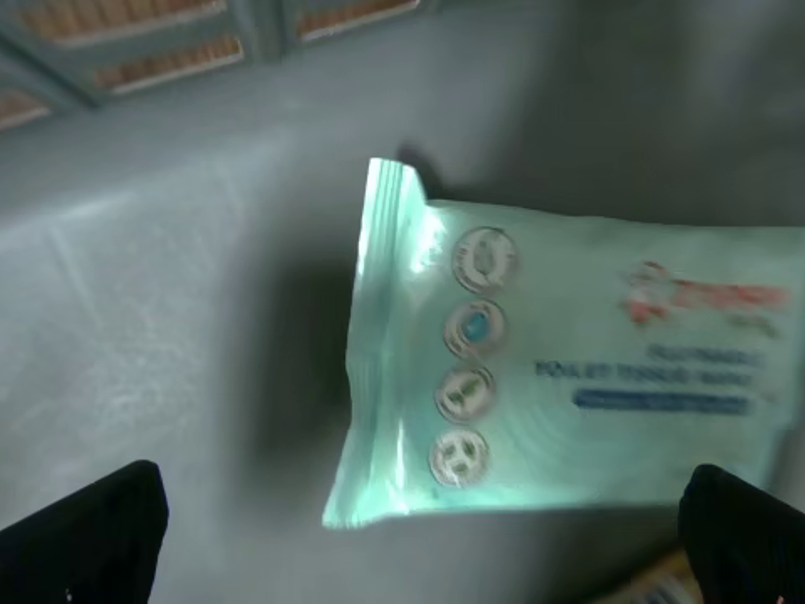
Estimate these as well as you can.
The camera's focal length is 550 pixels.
Lining the jaws up with the teal packet requires a translation of 4.0 cm to the right and 0.2 cm up.
In the pointing direction, the distance still to close between the jaws and the teal packet is 4.5 cm.
